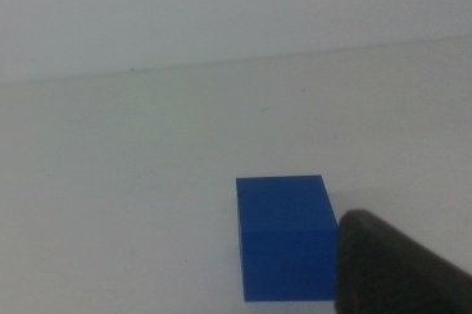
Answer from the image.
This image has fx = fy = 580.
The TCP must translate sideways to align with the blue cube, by 0.069 meters right.
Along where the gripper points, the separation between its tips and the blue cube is 0.158 meters.
